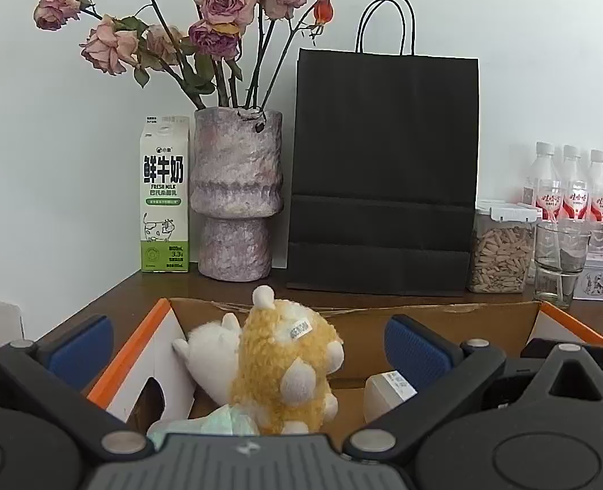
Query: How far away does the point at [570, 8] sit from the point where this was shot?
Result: 57.6 cm
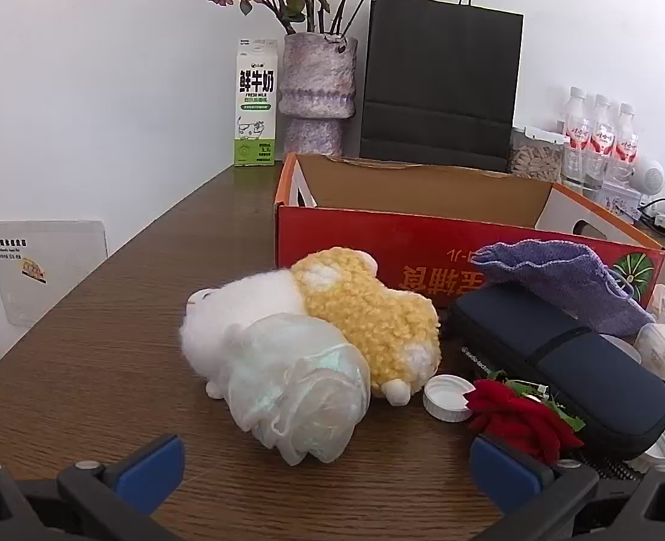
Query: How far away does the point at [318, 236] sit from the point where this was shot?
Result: 30.0 cm
